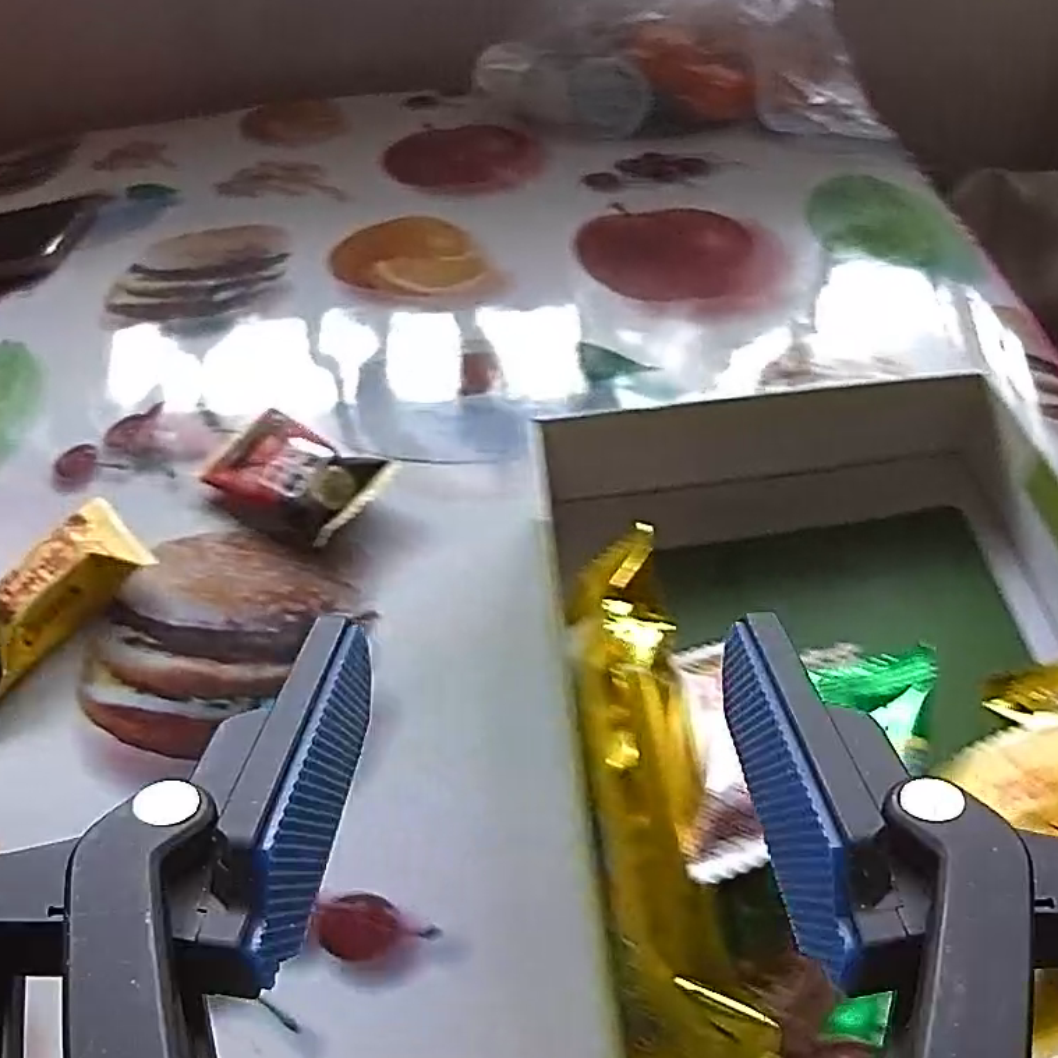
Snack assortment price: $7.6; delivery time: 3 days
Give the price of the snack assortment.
$7.6
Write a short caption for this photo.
Robot gripper above wrapped snacks and an open box
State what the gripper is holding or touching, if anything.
The gripper's jaws are open and it isn't holding anything.
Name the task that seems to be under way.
Sorting wrapped snacks into a box
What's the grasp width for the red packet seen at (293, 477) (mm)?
~38 millimeters
